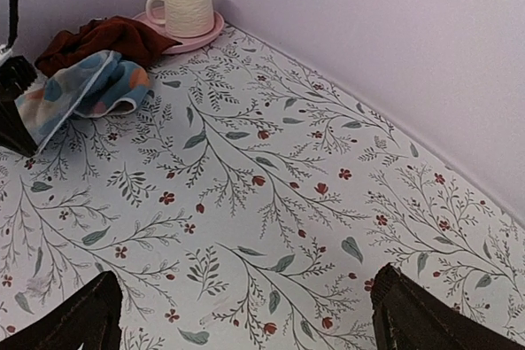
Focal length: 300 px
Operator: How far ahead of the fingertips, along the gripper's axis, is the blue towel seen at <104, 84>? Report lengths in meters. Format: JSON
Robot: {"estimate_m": 0.34}
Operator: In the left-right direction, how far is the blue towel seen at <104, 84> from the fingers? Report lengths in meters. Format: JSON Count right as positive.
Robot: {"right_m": -0.20}
